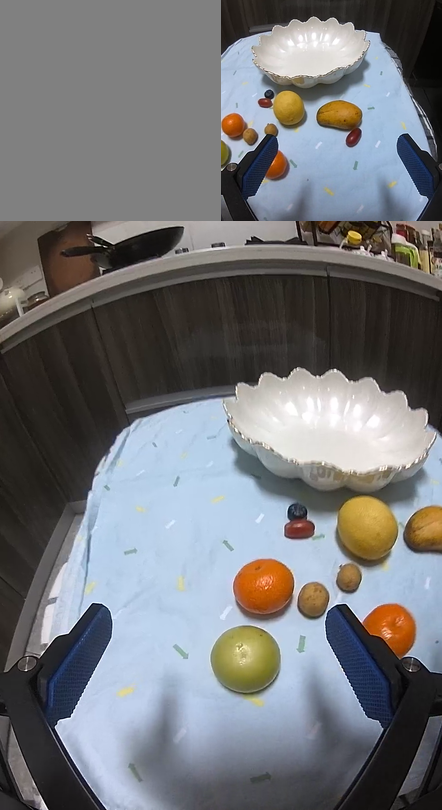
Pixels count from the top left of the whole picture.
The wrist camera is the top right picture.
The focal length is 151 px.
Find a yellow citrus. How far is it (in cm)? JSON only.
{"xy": [288, 107], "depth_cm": 22.5}
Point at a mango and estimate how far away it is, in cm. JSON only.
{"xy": [339, 114], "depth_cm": 23.6}
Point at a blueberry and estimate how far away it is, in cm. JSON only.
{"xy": [269, 94], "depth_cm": 29.0}
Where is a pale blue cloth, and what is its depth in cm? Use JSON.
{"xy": [335, 203], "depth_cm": 16.4}
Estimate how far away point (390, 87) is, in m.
0.315
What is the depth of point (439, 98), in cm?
57.7
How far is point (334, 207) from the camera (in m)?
0.160
